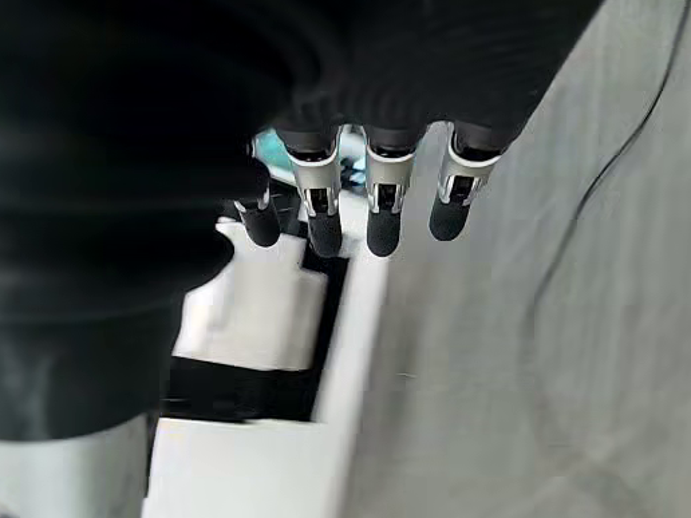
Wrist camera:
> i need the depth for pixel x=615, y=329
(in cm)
59.7 centimeters
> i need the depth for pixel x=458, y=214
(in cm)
19.0 centimeters
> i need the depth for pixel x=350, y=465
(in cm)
104.6 centimeters
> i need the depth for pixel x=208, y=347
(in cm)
76.9 centimeters
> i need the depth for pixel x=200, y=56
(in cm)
5.5 centimeters
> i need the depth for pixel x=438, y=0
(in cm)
7.2 centimeters
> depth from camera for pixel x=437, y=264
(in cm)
100.9 centimeters
